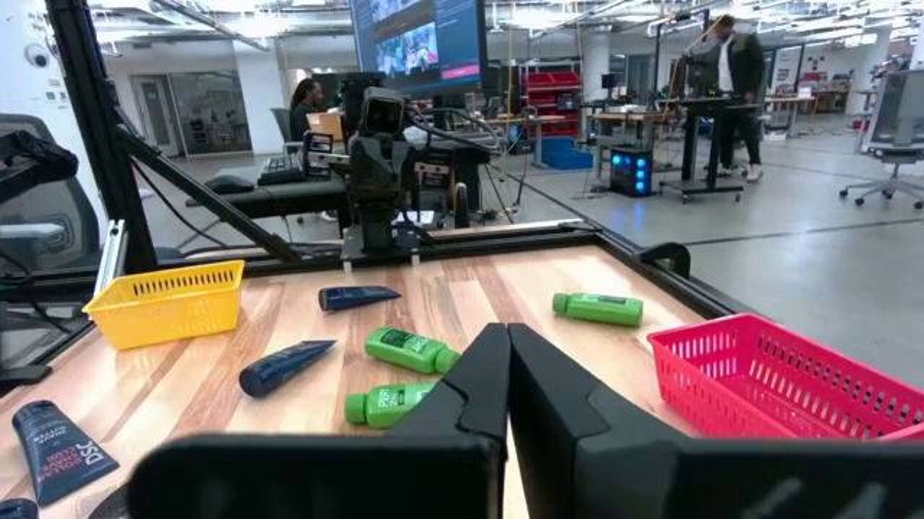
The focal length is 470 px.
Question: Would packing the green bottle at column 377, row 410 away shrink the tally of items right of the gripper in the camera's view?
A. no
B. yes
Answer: A. no

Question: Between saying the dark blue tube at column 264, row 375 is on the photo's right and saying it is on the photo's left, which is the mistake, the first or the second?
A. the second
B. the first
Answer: B. the first

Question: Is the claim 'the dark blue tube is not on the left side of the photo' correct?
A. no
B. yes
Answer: A. no

